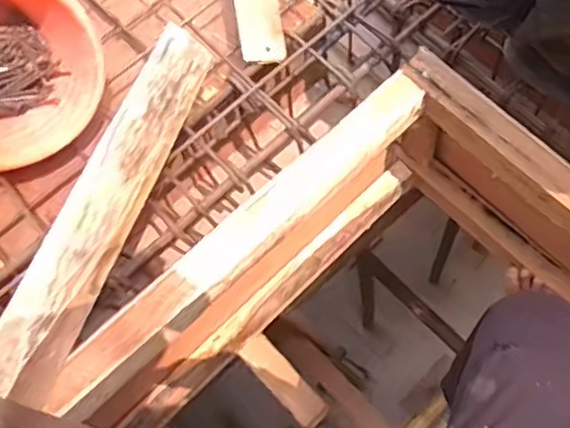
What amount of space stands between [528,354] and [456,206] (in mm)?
500

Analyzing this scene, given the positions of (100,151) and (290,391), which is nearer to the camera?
(100,151)

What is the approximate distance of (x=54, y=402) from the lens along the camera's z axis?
0.656 metres

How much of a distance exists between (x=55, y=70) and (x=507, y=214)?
0.674 meters

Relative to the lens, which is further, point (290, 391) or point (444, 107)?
point (290, 391)

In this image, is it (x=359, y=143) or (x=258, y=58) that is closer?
(x=359, y=143)

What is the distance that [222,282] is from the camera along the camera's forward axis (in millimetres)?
701

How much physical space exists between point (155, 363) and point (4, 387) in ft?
0.972

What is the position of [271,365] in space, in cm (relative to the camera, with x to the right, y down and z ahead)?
(-1.6, 24.5, 104.8)

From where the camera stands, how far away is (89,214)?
664mm

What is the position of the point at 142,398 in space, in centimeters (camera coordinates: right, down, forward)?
(-18.8, 25.0, 91.6)

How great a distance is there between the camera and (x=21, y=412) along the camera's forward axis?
61.3 centimetres

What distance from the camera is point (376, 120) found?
0.726m

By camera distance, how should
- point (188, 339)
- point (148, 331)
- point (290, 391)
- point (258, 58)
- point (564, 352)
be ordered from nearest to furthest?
1. point (564, 352)
2. point (148, 331)
3. point (258, 58)
4. point (188, 339)
5. point (290, 391)

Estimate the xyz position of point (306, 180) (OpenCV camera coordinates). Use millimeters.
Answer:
(28, -39, 726)

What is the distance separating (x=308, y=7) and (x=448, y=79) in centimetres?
30.3

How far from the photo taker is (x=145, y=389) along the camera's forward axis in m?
0.907

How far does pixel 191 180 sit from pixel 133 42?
0.795 ft

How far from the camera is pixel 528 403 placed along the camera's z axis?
455 millimetres

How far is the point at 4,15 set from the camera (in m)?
0.857

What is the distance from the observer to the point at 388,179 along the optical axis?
968 mm

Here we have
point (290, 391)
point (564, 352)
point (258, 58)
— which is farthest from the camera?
point (290, 391)

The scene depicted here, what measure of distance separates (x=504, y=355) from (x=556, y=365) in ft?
0.137
